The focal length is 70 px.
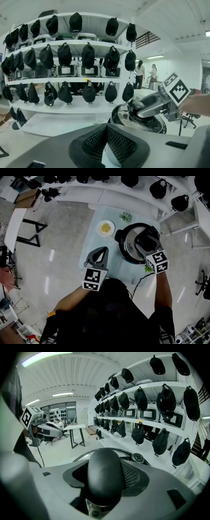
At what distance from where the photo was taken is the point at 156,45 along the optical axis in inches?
114.83

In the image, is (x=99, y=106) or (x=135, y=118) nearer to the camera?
(x=135, y=118)

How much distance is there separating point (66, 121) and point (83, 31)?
1723 millimetres

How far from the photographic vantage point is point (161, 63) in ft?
10.958

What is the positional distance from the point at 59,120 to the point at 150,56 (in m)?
5.821

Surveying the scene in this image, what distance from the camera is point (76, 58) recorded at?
122.4 centimetres

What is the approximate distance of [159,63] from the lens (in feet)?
11.289

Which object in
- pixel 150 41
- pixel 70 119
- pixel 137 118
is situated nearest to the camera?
pixel 137 118

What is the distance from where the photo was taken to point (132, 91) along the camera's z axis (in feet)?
2.630

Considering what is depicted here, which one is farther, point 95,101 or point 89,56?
point 95,101

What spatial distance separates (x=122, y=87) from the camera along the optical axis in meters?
1.219

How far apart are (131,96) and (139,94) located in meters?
0.533

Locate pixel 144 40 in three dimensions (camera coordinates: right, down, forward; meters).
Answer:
(2.439, -2.796, 3.512)

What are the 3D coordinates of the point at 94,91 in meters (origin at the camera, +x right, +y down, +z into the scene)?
(-0.112, 0.079, 0.723)

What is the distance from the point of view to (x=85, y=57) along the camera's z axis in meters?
0.623

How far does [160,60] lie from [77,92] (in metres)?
4.896

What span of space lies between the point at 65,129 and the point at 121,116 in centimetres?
117.1

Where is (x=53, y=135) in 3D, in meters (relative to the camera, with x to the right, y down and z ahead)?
(-0.820, 0.784, 0.708)

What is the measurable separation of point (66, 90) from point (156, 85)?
4.575m

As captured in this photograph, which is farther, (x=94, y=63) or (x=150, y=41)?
(x=150, y=41)

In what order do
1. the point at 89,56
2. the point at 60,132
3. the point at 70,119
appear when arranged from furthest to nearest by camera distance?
1. the point at 70,119
2. the point at 60,132
3. the point at 89,56

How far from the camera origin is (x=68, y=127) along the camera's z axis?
0.947 m

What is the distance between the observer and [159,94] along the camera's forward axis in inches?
7.98
